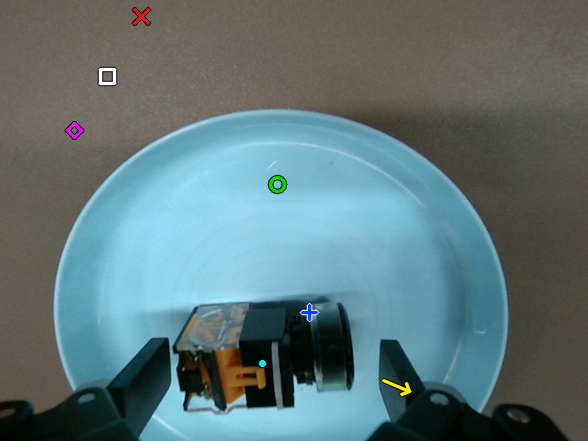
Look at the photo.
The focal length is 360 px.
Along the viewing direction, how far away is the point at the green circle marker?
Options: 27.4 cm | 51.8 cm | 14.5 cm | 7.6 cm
14.5 cm
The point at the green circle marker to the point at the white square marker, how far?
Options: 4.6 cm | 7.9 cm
7.9 cm
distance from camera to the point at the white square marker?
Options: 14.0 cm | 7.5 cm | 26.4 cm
14.0 cm
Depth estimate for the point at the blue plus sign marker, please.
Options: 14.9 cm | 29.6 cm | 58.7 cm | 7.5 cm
14.9 cm
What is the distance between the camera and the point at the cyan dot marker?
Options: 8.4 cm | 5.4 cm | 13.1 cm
13.1 cm
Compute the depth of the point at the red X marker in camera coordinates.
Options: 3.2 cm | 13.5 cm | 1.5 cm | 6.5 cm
13.5 cm
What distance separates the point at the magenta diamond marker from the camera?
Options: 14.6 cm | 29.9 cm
14.6 cm
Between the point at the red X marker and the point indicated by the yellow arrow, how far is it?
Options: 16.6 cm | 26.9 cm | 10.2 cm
16.6 cm
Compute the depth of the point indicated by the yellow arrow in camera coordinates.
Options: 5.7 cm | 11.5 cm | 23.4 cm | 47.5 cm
11.5 cm
